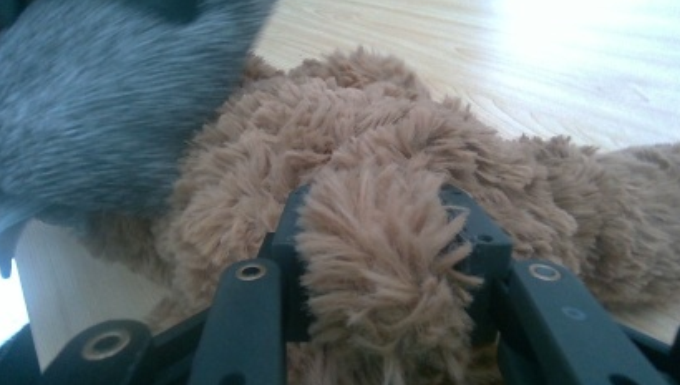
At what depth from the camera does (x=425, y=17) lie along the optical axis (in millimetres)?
392

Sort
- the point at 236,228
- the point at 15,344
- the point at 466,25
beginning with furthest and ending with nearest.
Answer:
the point at 466,25 → the point at 15,344 → the point at 236,228

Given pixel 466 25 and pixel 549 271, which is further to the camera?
pixel 466 25

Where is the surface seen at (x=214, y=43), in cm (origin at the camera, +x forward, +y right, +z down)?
(15.2, -5.3, -6.2)

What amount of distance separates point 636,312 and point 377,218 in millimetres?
151

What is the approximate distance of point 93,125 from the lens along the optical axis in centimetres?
14.6

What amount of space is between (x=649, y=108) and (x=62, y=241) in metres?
0.425

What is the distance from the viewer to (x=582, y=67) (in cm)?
28.2

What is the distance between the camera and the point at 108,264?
0.241 metres

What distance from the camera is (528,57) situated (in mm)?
305

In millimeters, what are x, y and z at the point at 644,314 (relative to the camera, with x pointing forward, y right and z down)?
(155, 133, 53)

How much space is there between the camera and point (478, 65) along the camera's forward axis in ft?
1.021

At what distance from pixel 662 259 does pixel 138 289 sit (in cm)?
26.6

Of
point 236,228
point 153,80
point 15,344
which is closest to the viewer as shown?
point 236,228

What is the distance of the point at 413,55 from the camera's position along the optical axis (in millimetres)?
343

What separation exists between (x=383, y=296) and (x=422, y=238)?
15 mm

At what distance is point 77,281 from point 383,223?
0.805 ft

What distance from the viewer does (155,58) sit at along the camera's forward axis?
14.9cm

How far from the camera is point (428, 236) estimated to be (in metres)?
0.077

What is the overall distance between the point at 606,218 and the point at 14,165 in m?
0.228

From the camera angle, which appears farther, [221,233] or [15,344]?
[15,344]

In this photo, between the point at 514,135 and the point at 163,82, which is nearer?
the point at 163,82

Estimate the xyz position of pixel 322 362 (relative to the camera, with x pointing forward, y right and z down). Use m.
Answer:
(0.079, -0.004, 0.037)
